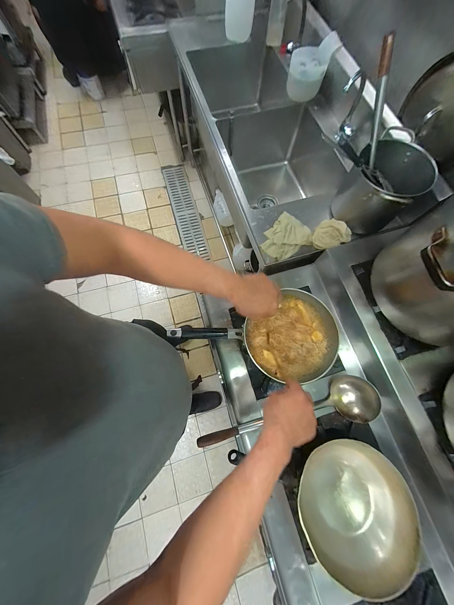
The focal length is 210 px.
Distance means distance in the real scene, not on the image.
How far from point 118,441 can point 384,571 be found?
724 millimetres

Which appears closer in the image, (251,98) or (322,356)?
(322,356)

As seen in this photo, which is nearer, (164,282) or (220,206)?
(164,282)

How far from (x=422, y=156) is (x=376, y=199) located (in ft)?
0.82

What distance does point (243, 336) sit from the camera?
25.66 inches

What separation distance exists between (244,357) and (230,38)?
6.516 ft

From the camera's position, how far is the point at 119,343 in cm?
30.2

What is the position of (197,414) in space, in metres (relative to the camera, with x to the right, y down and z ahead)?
(-0.210, 0.799, 1.505)

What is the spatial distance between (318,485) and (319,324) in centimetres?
47.3

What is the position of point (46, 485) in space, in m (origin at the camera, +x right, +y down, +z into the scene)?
(-0.148, 0.150, 0.174)

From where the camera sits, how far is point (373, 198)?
27.24 inches

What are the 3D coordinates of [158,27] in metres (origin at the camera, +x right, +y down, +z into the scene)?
(-0.483, -1.933, 1.487)

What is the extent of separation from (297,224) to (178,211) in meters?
1.64

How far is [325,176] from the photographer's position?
1.53 meters

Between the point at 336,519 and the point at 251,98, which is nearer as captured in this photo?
the point at 336,519

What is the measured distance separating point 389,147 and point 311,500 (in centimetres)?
117.0

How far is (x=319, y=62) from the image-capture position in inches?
40.88

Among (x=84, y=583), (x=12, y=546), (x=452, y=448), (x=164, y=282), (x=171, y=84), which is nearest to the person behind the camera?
(x=12, y=546)

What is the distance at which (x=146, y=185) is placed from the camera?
7.690 feet

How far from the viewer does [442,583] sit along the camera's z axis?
1.964ft

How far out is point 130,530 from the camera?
1.29 m

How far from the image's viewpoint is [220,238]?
2.04m

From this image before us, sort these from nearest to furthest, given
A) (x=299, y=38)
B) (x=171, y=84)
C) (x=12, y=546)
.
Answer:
(x=12, y=546)
(x=299, y=38)
(x=171, y=84)
